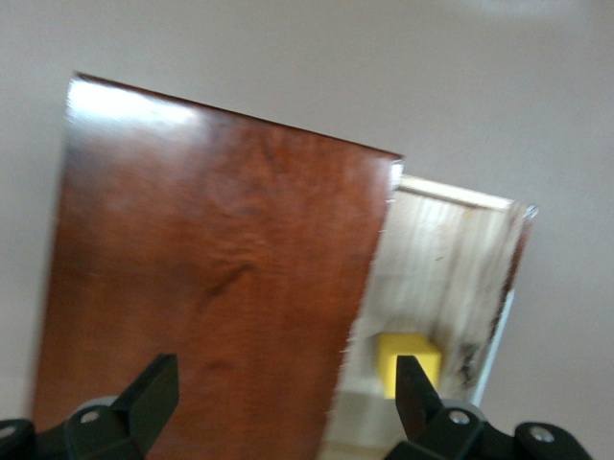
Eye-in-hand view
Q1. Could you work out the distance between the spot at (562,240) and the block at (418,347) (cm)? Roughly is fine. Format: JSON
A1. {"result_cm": 31}

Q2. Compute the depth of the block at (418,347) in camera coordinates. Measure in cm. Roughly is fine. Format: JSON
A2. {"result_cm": 39}

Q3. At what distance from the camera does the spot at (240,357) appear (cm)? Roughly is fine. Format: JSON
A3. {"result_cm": 31}

